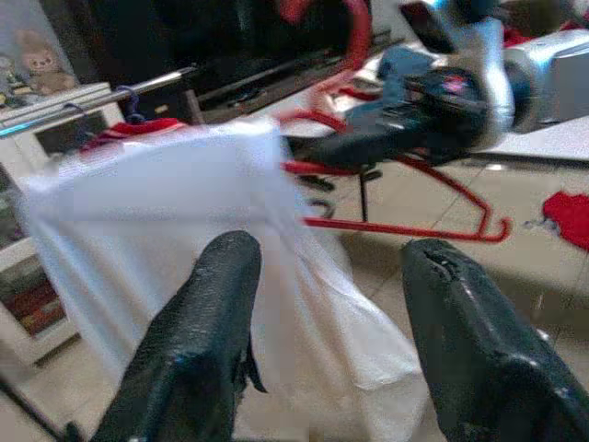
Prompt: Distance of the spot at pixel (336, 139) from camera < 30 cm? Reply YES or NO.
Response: YES

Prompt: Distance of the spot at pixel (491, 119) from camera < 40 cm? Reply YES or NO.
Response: YES

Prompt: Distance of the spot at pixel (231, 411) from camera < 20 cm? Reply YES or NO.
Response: YES

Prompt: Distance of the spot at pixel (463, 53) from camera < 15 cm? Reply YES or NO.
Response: NO

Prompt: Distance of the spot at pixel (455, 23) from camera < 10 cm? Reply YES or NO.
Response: NO

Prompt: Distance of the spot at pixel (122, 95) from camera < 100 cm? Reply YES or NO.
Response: YES

